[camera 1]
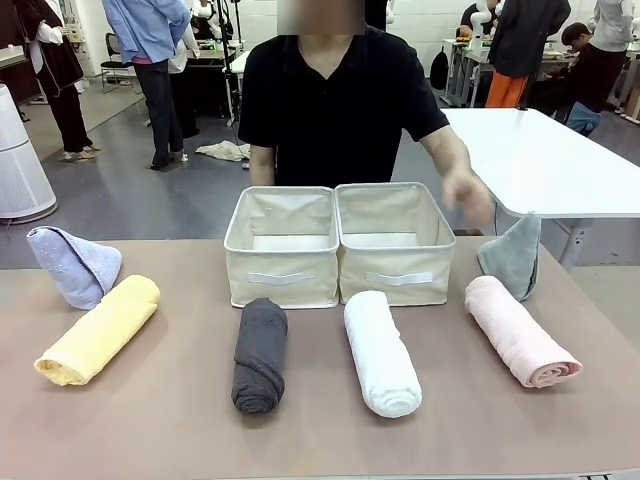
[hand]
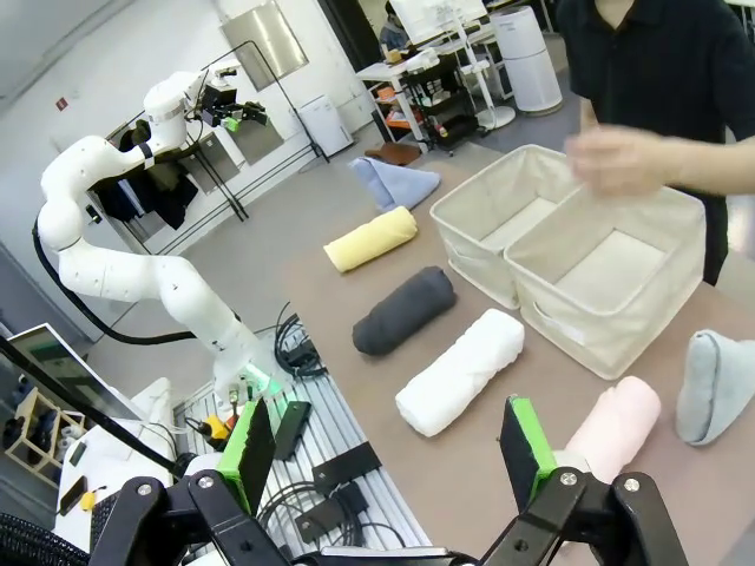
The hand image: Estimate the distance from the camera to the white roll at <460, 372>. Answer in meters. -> 0.608 m
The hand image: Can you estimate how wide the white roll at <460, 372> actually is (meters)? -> 0.078 m
